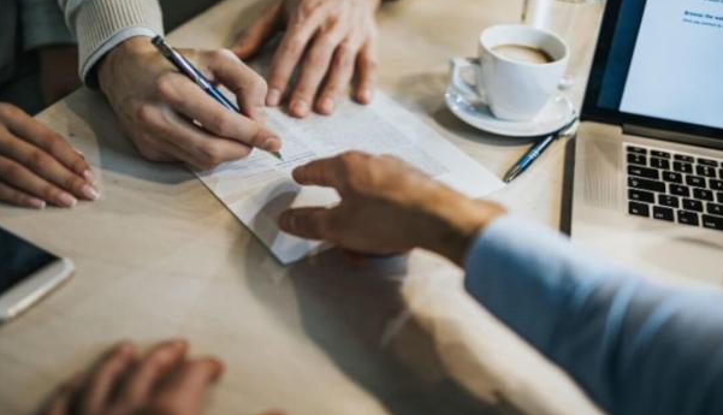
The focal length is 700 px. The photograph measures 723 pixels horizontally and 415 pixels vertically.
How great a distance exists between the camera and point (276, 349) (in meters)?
0.58

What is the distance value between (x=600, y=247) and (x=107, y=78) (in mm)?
587

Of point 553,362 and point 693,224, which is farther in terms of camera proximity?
point 693,224

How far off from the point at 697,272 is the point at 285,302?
398 mm

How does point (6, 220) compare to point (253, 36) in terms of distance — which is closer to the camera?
point (6, 220)

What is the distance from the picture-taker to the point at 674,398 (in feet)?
1.63

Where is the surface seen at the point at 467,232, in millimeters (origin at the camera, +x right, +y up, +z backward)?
(87, -21, -574)

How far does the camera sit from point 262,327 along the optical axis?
60cm

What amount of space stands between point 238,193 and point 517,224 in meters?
0.30

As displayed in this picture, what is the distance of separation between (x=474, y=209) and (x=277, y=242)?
0.20 m

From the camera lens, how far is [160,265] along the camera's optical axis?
25.5 inches

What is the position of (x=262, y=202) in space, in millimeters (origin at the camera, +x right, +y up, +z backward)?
(-102, 5, -720)

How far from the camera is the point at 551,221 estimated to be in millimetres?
734

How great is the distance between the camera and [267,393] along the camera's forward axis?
1.79 ft

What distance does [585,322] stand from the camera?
532mm

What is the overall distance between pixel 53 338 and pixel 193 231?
166 mm

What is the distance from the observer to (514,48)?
2.83ft

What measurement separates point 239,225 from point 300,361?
0.18 m

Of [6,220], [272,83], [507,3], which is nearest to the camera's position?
[6,220]

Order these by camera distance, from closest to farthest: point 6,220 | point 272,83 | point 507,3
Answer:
point 6,220, point 272,83, point 507,3

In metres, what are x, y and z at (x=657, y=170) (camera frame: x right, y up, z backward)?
(0.34, 0.04, -0.79)

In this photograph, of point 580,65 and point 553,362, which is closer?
point 553,362

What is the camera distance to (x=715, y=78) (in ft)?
2.54
